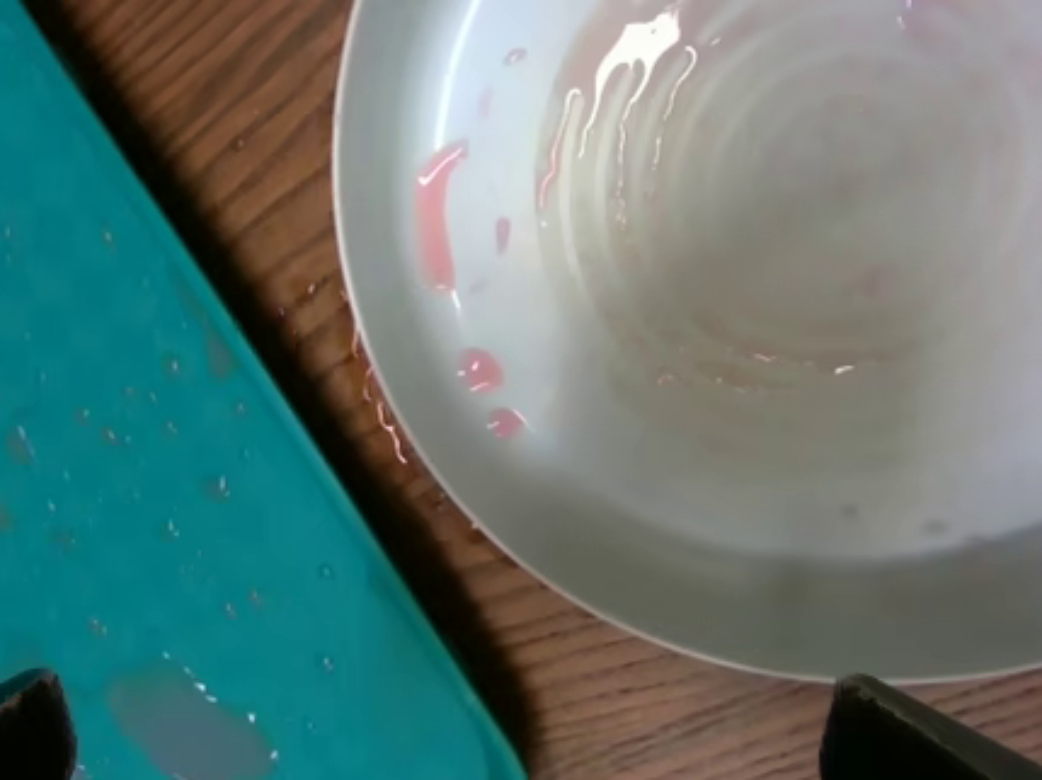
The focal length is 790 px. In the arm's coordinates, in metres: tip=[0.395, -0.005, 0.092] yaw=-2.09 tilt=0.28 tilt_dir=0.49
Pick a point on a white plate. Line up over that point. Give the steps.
White plate: pixel (793, 299)
Where the gripper would land: (534, 493)
Gap right in the image ~ 0.050 m
Gap up in the image ~ 0.042 m
Image right, in the arm's axes = (cos(yaw), sin(yaw)) = (cos(-2.09), sin(-2.09)) = (-0.496, -0.868)
Image up, in the arm's axes = (-sin(yaw), cos(yaw)) = (0.868, -0.496)
Move = gap right * image right + gap up * image up = 0.050 * (-0.496, -0.868) + 0.042 * (0.868, -0.496) = (0.012, -0.064) m
New position = tip + move = (0.395, -0.005) + (0.012, -0.064) = (0.407, -0.069) m
Length of the move = sqrt(0.012**2 + (-0.064)**2) = 0.065 m
Lined up before the move (within 0.02 m)? 0.065 >= 0.02, so no
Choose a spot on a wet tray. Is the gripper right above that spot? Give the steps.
Wet tray: pixel (6, 483)
Where the gripper would land: (534, 493)
Gap right in the image ~ -0.156 m
Gap up in the image ~ -0.018 m
Image right, in the arm's axes = (cos(yaw), sin(yaw)) = (cos(-2.09), sin(-2.09)) = (-0.496, -0.868)
Image up, in the arm's axes = (-sin(yaw), cos(yaw)) = (0.868, -0.496)
Move = gap right * image right + gap up * image up = -0.156 * (-0.496, -0.868) + (-0.018) * (0.868, -0.496) = (0.062, 0.144) m
New position = tip + move = (0.395, -0.005) + (0.062, 0.144) = (0.457, 0.139) m
Length of the move = sqrt(0.062**2 + 0.144**2) = 0.157 m
Lined up (within 0.02 m)? 0.157 >= 0.02, so no
